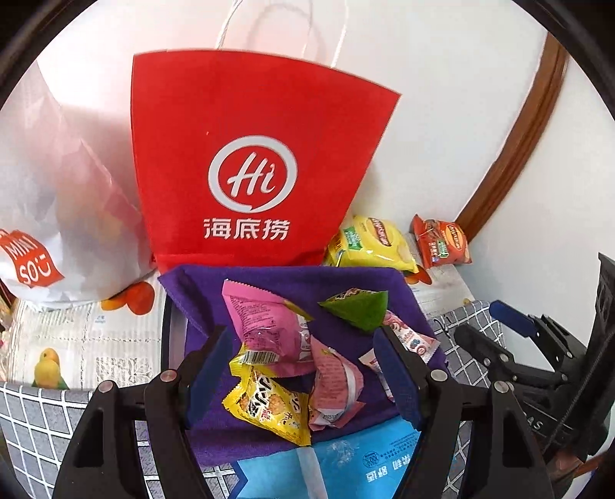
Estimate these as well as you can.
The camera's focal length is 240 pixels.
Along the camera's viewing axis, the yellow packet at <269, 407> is 174 mm out.
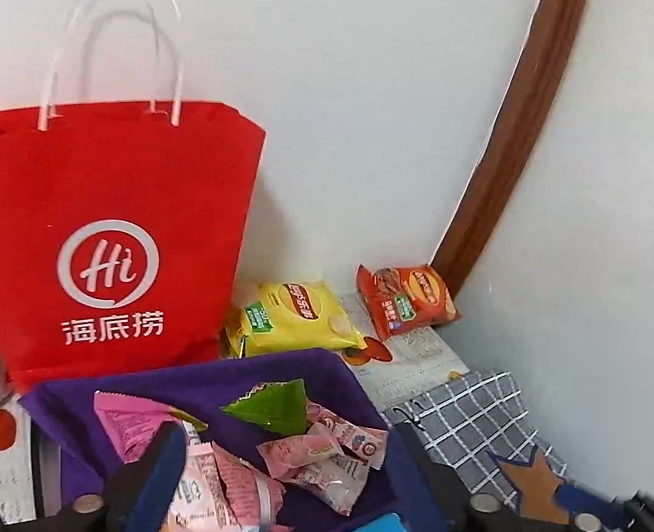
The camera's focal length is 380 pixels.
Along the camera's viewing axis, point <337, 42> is 369 mm out.
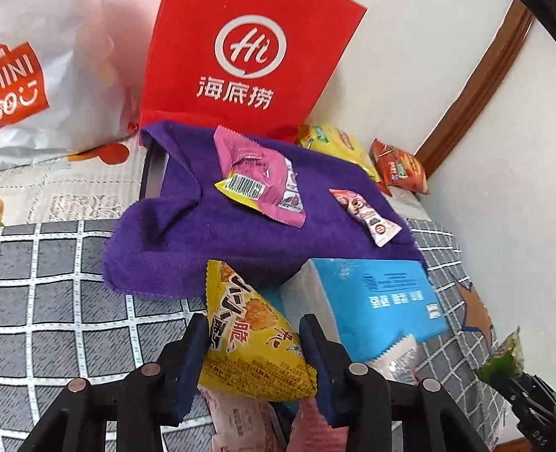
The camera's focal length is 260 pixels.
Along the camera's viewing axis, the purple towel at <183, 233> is 217 mm out.
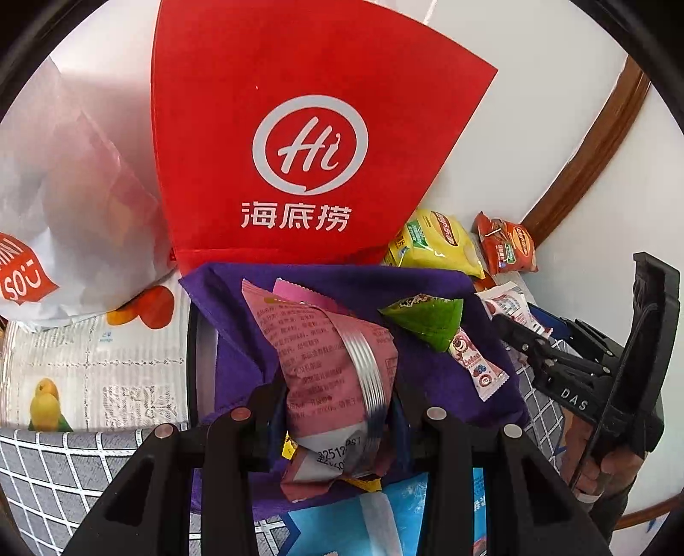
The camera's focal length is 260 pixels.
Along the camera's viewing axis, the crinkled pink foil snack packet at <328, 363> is 93 mm out.
